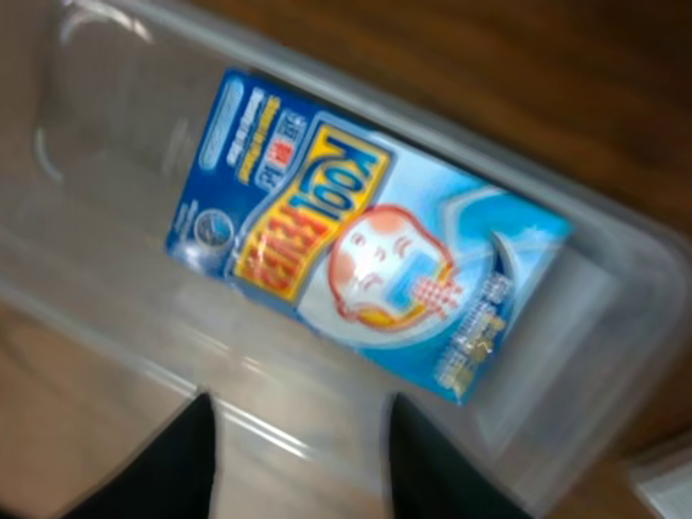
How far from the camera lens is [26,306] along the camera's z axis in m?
0.297

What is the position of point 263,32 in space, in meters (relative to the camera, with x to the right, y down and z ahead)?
(-0.043, -0.117, 0.236)

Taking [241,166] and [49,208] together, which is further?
[49,208]

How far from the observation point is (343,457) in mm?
301

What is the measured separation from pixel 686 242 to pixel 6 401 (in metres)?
0.437

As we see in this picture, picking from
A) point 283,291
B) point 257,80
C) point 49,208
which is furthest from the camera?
point 49,208

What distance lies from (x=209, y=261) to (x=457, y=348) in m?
0.131

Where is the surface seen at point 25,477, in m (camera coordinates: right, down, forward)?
(-0.248, 0.170, 0.338)

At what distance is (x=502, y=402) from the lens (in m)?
0.278

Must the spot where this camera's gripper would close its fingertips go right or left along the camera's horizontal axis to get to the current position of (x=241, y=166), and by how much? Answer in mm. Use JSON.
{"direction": "left", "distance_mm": 41}

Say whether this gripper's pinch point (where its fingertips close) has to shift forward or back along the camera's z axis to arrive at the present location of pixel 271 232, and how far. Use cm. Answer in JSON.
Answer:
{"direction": "forward", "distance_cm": 13.3}

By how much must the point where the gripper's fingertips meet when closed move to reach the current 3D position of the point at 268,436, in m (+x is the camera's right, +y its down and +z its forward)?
(-0.041, 0.081, 0.208)

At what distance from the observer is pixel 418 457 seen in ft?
0.232

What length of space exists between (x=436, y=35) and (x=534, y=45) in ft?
0.149

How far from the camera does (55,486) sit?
0.337 metres

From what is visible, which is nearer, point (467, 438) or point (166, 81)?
point (166, 81)

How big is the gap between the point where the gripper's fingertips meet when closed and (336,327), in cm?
14.3

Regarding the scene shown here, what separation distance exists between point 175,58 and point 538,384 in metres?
0.269

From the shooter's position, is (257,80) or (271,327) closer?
(257,80)

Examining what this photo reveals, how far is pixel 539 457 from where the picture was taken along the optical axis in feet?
0.934

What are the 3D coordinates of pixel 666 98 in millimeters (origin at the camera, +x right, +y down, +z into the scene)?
(147, -74, 228)

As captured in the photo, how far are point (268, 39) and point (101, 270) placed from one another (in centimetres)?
17.3

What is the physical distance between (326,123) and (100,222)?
0.160 m

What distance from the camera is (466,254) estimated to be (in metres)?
0.222

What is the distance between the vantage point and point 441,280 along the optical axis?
0.738 ft

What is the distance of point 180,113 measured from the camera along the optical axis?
25.1cm

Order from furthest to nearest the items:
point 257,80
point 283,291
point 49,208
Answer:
point 49,208 > point 283,291 > point 257,80
